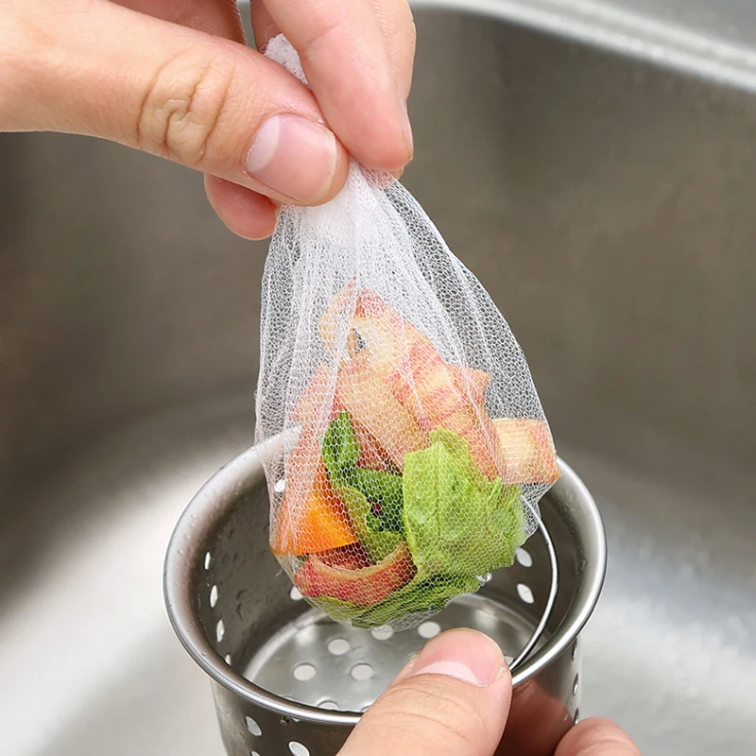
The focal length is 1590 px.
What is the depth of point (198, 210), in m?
0.394
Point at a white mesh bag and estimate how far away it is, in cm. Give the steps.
Pixel: (388, 410)
Edge pixels: (280, 37), (426, 613)
Size in pixels = sqrt((426 - 280)^2 + (613 - 37)^2) = 594 px
Physical size ≈ 10.3 cm
Depth = focal length * physical size / size in pixels = 1590 * 10.3 / 594 = 27.6 cm
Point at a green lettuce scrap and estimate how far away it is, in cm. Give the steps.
Pixel: (426, 518)
Edge pixels: (324, 463), (507, 565)
Size in pixels = sqrt((507 - 324)^2 + (565 - 463)^2) = 210 px
Physical size ≈ 3.6 cm
Depth = focal length * physical size / size in pixels = 1590 * 3.6 / 210 = 27.3 cm
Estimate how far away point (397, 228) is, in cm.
27.8
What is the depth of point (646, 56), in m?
0.356
